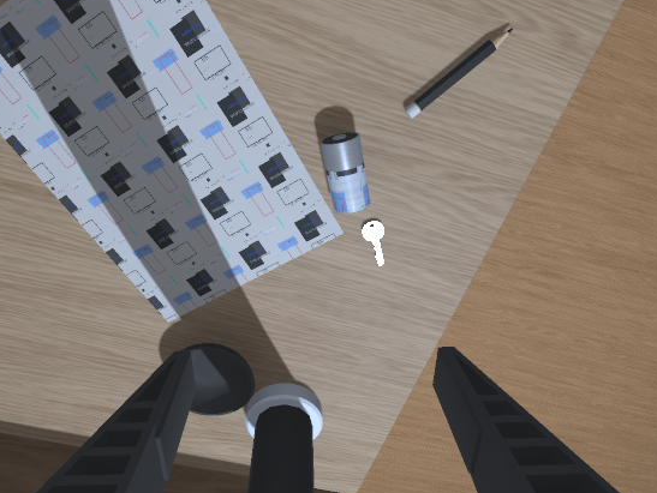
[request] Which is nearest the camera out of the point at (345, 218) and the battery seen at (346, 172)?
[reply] battery seen at (346, 172)
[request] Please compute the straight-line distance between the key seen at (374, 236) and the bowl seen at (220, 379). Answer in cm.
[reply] 24.1
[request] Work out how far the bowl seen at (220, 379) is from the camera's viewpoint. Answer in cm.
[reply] 46.5
